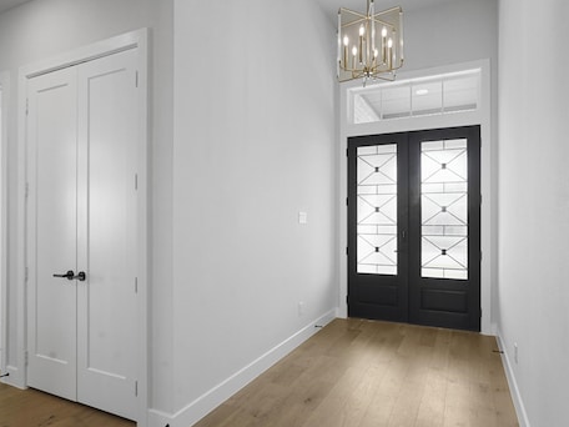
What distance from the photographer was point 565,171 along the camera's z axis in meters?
1.26

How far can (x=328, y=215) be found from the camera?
459cm

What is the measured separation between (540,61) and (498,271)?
278 cm

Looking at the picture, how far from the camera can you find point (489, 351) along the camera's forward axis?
3427mm

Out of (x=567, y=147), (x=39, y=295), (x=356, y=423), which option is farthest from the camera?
(x=39, y=295)

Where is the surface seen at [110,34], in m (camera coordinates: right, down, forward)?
(-1.14, -1.19, 2.55)

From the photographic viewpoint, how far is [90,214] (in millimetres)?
2686

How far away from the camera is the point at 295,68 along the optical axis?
149 inches

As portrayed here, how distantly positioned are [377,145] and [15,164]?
364 cm

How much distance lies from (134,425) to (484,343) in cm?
323

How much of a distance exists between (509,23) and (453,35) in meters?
1.45

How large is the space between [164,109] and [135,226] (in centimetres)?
76

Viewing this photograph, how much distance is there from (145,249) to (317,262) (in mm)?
2307

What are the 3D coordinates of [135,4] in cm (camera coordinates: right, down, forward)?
(-94, -133, 243)

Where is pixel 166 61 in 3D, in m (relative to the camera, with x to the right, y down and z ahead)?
(-0.70, -0.91, 2.28)

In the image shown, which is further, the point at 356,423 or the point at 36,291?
the point at 36,291

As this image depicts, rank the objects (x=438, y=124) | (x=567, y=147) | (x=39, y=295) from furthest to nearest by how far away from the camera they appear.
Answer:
(x=438, y=124) > (x=39, y=295) > (x=567, y=147)

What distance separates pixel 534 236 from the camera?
183 centimetres

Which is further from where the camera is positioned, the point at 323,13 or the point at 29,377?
the point at 323,13

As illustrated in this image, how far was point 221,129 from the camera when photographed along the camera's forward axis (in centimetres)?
268

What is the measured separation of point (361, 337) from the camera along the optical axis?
393 centimetres

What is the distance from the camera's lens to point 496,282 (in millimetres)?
3927

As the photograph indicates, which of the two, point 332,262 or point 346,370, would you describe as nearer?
point 346,370
